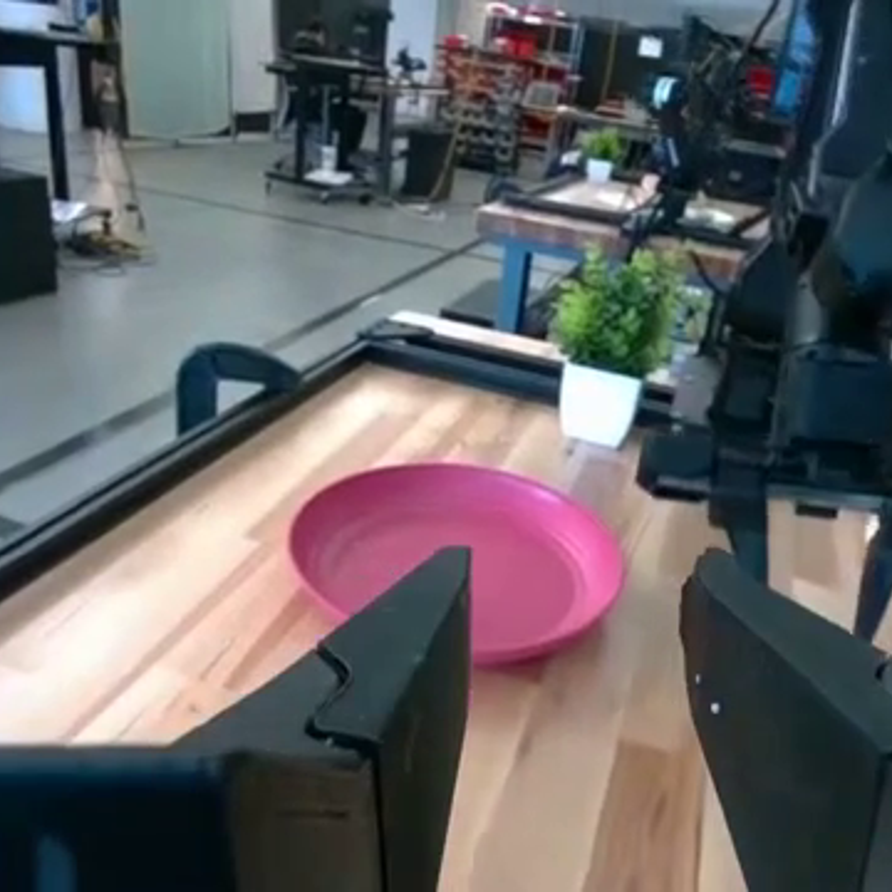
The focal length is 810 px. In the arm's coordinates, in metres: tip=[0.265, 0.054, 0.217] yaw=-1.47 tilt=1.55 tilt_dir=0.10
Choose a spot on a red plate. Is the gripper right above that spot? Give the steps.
Red plate: at (400, 511)
Going straight down, the gripper lands: below the image
Error right in the image: about -0.068 m
Error up in the image: about 0.391 m
Image right, in the arm's axes = (cos(yaw), sin(yaw)) = (cos(-1.47), sin(-1.47)) = (0.101, -0.995)
Image up, in the arm's axes = (-sin(yaw), cos(yaw)) = (0.995, 0.101)
Move = error right * image right + error up * image up = -0.068 * (0.101, -0.995) + 0.391 * (0.995, 0.101) = (0.382, 0.107) m
Goal = tip + move = (0.265, 0.054) + (0.382, 0.107) = (0.647, 0.161) m
Distance to move = sqrt(0.382^2 + 0.107^2) = 0.397 m
Lined up (within 0.02 m)? 0.397 >= 0.02, so no
